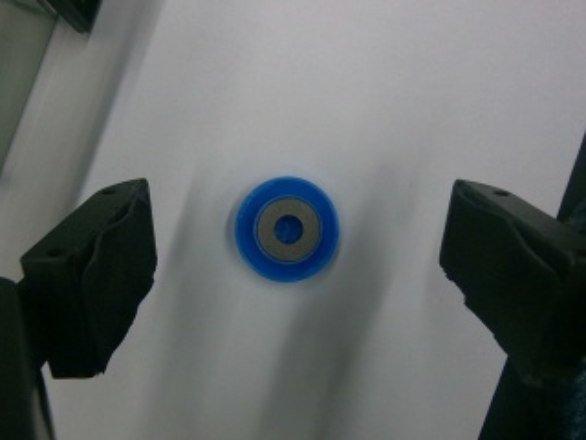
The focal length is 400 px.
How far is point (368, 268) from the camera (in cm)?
12.0
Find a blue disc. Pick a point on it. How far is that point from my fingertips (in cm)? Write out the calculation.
Where the fingertips would meet: at (290, 202), depth ≈ 10.8 cm
Blue disc: at (288, 231), depth ≈ 11.3 cm
Ahead = object depth - fingertip depth = 11.3 - 10.8 = 0.5 cm
Right of the fingertips ≈ 0.0 cm
Down from the fingertips ≈ 0.8 cm
Straight-line distance = √(ahead² + right² + down²) = √(0.5² + 0.0² + 0.8²) = 0.9 cm
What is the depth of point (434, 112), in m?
0.122
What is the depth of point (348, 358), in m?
0.120
